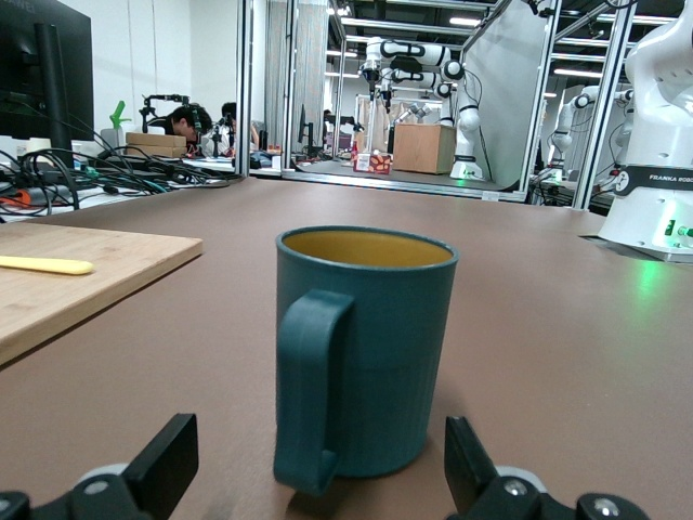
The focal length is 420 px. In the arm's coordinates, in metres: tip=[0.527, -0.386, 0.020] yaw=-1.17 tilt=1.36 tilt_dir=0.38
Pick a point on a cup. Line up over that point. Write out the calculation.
Cup: pixel (364, 291)
Going straight down, the gripper lands at: (323, 423)
Offset right in the image ≈ 0.012 m
Offset up in the image ≈ 0.003 m
Image right, in the arm's axes = (cos(yaw), sin(yaw)) = (cos(-1.17), sin(-1.17)) = (0.390, -0.921)
Image up, in the arm's axes = (-sin(yaw), cos(yaw)) = (0.921, 0.390)
Move = offset right * image right + offset up * image up = 0.012 * (0.390, -0.921) + 0.003 * (0.921, 0.390) = (0.007, -0.010) m
New position = tip + move = (0.527, -0.386) + (0.007, -0.010) = (0.534, -0.396) m
Length of the move = sqrt(0.007^2 + (-0.010)^2) = 0.012 m
Lined up to begin with (within 0.02 m)? 0.012 < 0.02, so yes
